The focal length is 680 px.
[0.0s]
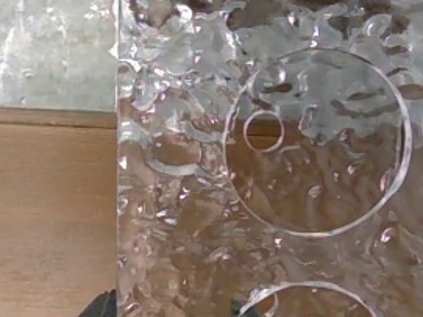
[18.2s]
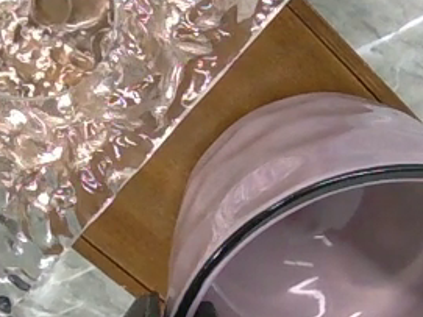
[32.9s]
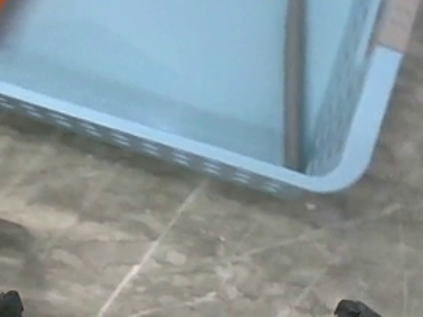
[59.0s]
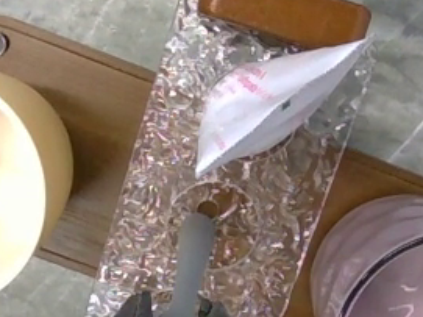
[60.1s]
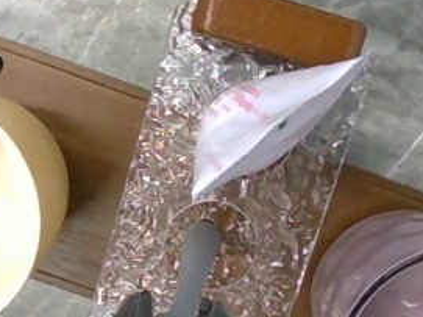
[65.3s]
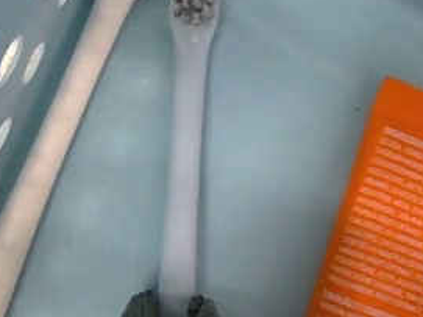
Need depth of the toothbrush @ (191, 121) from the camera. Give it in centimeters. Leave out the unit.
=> 14.2
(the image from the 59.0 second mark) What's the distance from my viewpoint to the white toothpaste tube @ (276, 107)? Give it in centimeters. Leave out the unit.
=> 15.5
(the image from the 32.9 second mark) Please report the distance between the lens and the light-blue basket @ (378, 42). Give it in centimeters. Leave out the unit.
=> 27.9
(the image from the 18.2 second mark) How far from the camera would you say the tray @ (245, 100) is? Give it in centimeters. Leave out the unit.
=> 20.0
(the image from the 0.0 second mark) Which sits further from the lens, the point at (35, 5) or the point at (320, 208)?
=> point at (35, 5)
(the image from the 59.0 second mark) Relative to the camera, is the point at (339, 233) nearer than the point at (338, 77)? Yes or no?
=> no
